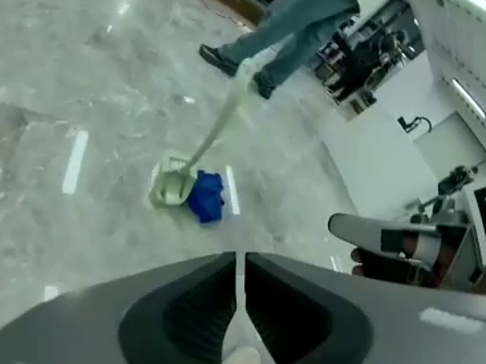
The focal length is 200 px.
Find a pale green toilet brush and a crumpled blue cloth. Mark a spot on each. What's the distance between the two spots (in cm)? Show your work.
Pale green toilet brush: at (173, 182), depth ≈ 48.9 cm
Crumpled blue cloth: at (206, 198), depth ≈ 53.0 cm
Difference in the image plane ≈ 9.1 cm
Depth difference = 53.0 − 48.9 = 4.1 cm
Straight-line distance = √(difference in the image plane² + depth difference²) = √(9.1² + 4.1²) = 10.0 cm
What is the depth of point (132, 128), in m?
0.58
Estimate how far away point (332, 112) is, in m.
2.58
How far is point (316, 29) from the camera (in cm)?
103.0
